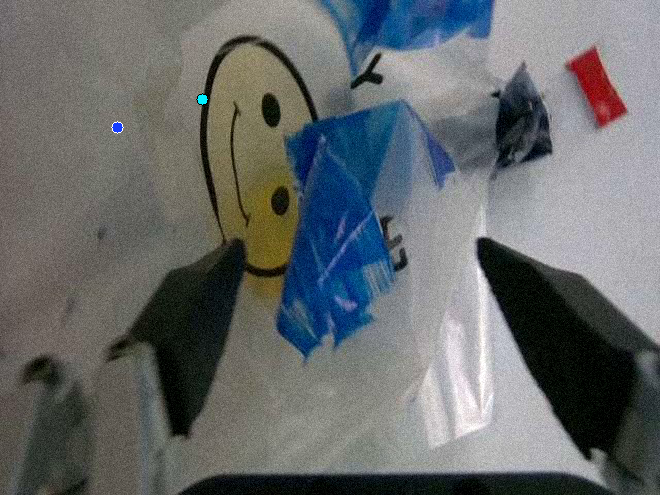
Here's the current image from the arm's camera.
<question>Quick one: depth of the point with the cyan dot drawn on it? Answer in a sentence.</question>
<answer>The point with the cyan dot drawn on it sits about 32.6 centimetres away.</answer>
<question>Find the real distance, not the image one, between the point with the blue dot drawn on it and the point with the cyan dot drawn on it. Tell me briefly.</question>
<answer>About 10.2 centimetres, straight-line.</answer>
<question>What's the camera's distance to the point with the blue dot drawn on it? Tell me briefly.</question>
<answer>Roughly 34.8 centimetres from the viewpoint.</answer>
